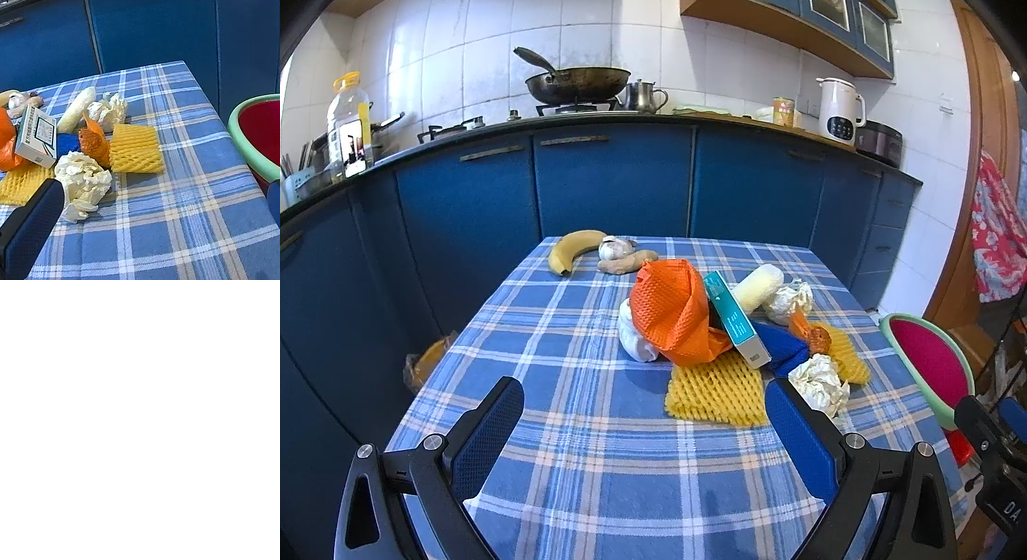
> How far does the spot at (115, 142) lie from the point of view of this shot in cm? Answer in a sentence.
Judging by eye, the spot at (115, 142) is 27.8 cm from the camera.
> What is the depth value of the spot at (205, 251) in cm? Answer in a sentence.
Measured from the camera, the spot at (205, 251) is 18.4 cm away.
> Answer this for the image: the spot at (41, 79) closer to the camera than the spot at (81, 269)? Yes or no?
No
